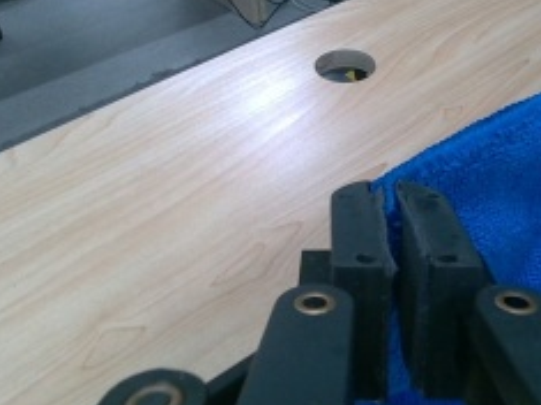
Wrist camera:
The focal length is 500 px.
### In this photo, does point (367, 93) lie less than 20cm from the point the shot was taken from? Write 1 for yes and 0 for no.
0

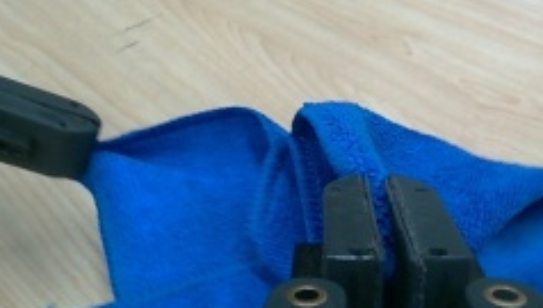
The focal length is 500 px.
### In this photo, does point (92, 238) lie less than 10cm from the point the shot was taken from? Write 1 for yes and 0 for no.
0

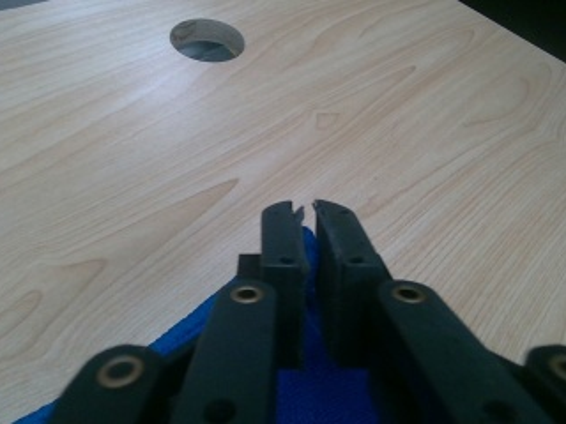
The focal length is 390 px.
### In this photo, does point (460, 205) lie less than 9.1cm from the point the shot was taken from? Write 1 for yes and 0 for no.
0

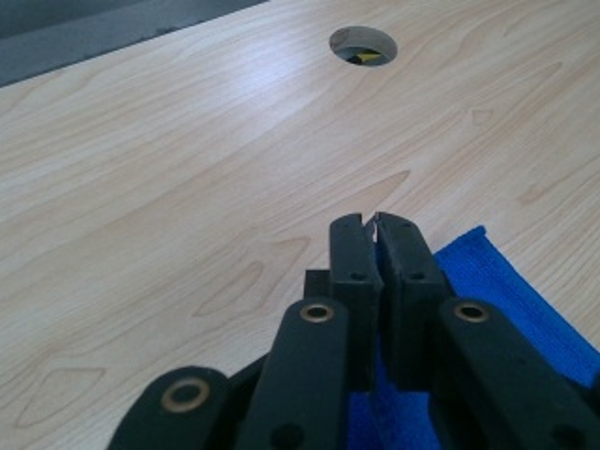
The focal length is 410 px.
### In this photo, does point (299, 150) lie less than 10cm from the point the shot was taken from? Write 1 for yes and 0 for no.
0

